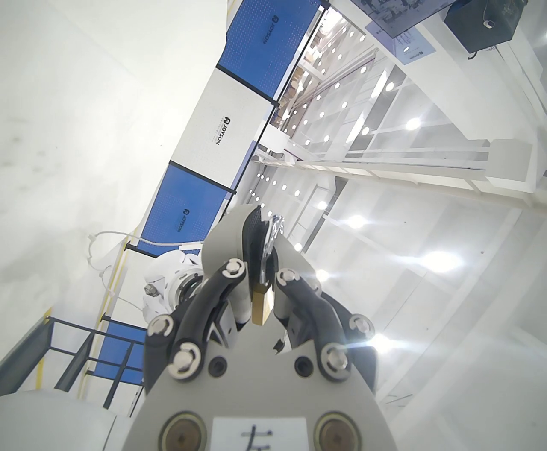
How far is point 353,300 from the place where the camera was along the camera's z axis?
7.076 meters

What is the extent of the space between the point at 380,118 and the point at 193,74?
387.14 inches

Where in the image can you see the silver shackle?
(274,229)

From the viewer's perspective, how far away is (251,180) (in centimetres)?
1224.1

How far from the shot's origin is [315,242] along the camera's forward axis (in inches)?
364.98

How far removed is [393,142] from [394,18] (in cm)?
616.7

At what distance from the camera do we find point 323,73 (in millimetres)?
10938

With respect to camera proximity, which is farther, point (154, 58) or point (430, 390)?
point (430, 390)

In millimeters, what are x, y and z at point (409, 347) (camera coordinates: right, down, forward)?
(3950, 3340, 5342)

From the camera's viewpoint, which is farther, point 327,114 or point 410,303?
point 327,114

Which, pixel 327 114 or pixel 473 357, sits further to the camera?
pixel 327 114

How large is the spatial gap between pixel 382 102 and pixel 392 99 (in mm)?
375

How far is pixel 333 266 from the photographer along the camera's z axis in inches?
319.16

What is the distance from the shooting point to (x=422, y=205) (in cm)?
613.8

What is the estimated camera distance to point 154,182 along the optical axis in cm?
56.3

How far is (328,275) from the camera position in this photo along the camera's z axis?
8192mm

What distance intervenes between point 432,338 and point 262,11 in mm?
7555

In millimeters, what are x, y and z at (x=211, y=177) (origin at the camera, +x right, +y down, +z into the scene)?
(-815, -727, 3081)
